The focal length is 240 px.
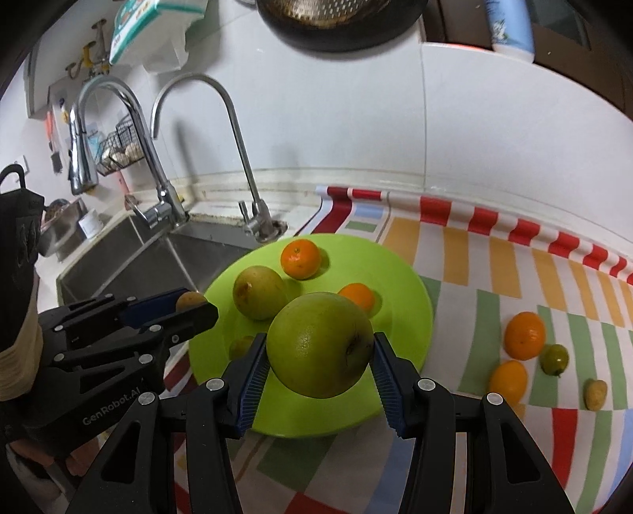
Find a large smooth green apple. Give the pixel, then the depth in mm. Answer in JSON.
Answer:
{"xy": [319, 344], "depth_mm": 88}

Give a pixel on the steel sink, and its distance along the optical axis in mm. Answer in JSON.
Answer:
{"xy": [130, 261], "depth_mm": 417}

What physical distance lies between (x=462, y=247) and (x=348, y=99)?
0.244m

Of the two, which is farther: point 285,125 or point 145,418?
point 285,125

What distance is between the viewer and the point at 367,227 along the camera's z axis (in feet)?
1.061

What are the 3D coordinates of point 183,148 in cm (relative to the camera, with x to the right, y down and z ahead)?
(-32.2, -29.2, 45.7)

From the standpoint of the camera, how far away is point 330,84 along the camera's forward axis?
25.7cm

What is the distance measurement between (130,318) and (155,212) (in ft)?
1.305

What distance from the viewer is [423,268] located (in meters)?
0.251

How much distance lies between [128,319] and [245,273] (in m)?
0.109

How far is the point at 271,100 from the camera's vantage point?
1.006 feet

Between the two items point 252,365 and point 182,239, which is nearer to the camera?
point 252,365

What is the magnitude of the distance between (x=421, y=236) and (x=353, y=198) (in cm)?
11.5

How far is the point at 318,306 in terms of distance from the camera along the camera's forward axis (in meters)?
0.098

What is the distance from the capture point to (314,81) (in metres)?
0.262

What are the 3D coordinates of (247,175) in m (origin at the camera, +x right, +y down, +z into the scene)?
(-0.100, -0.133, 0.307)

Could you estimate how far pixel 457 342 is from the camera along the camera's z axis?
17.9 centimetres

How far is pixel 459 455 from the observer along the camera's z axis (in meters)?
0.111

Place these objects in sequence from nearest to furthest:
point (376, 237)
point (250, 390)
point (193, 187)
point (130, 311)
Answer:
point (250, 390), point (130, 311), point (376, 237), point (193, 187)
